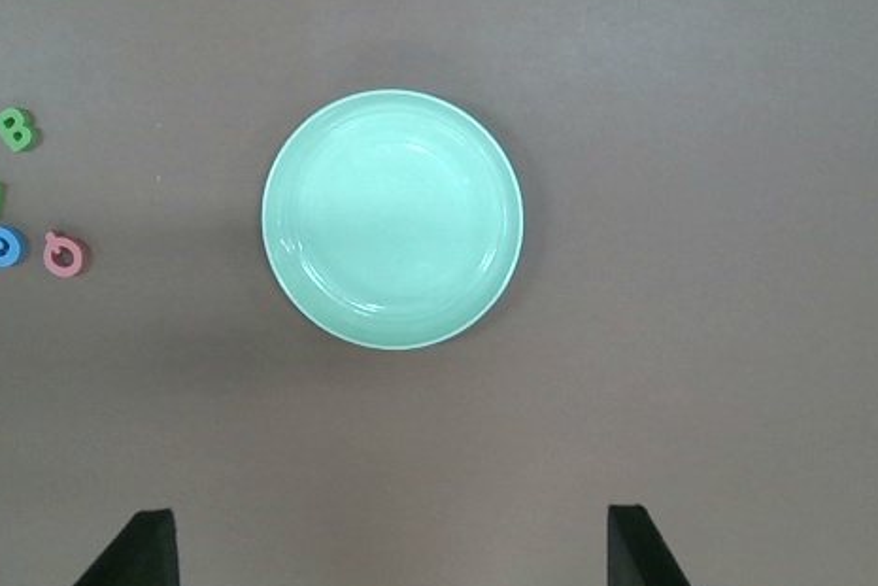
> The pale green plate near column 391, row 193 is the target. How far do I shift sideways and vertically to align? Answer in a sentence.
The sideways and vertical offset from the gripper's axis to the pale green plate near column 391, row 193 is 2.3 cm left and 5.9 cm up.
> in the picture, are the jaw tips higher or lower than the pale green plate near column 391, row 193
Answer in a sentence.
The jaw tips are lower in the picture.
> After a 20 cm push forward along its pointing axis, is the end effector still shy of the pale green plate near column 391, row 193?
yes
